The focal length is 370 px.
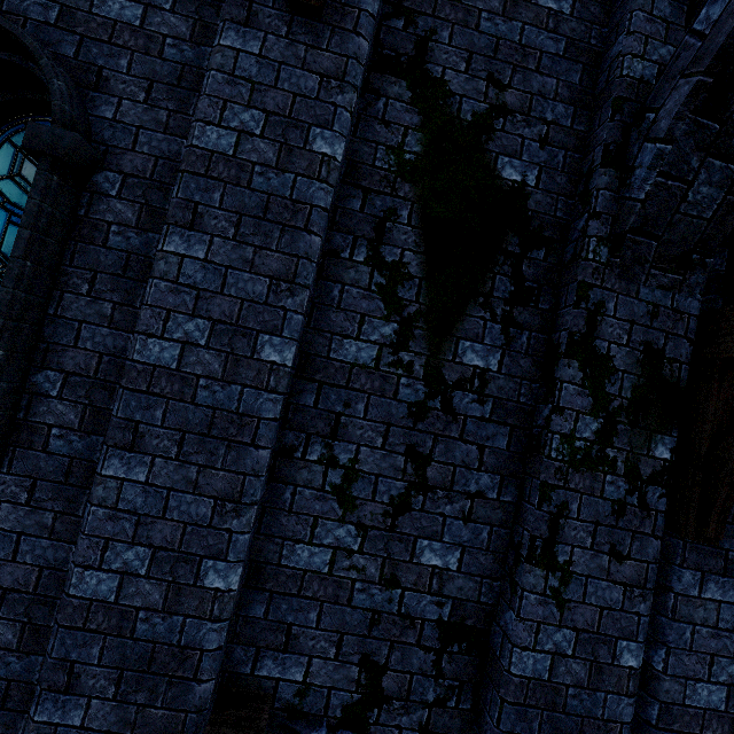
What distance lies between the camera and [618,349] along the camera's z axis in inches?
105

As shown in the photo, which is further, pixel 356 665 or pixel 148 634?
pixel 356 665

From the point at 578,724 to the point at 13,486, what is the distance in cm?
421

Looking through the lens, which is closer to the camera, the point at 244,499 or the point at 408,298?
the point at 244,499

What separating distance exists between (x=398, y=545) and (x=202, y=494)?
1.45m

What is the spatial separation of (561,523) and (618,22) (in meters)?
3.98

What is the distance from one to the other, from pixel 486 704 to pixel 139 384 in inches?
129

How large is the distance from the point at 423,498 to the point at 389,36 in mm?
3665

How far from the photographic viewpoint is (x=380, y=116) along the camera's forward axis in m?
2.91

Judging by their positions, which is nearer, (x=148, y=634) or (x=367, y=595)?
(x=148, y=634)

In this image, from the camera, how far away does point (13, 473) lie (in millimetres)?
2527

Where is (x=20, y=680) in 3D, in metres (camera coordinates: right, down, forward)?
(-2.33, 2.11, 2.47)

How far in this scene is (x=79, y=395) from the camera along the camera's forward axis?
8.50 ft

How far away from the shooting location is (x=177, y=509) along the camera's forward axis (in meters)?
2.34

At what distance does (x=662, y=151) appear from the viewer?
2469mm

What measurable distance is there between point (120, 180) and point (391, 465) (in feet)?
9.52

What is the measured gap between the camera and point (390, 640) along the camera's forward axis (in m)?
2.71

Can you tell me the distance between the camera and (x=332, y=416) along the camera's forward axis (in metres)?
2.75

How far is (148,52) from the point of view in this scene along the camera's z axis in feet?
9.05

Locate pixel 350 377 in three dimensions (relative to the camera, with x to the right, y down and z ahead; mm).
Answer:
(-126, 83, 2779)

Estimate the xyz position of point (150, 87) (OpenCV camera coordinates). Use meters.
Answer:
(-1.62, -2.09, 2.75)
